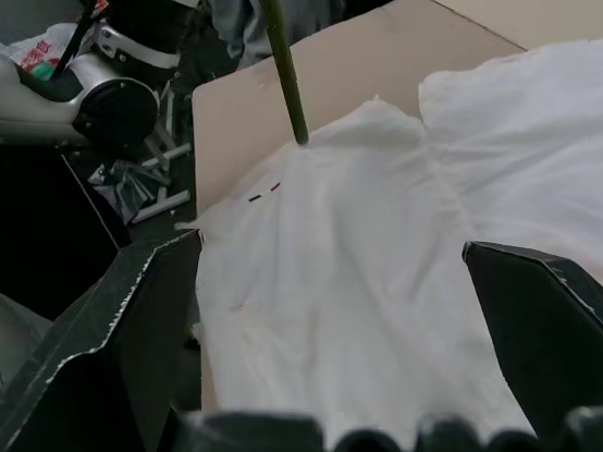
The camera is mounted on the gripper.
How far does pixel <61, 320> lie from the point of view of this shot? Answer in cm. 6.2 cm
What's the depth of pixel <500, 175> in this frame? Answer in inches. 13.0 in
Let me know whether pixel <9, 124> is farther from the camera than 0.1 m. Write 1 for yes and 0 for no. 1
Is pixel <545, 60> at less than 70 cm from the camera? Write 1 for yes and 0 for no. 1
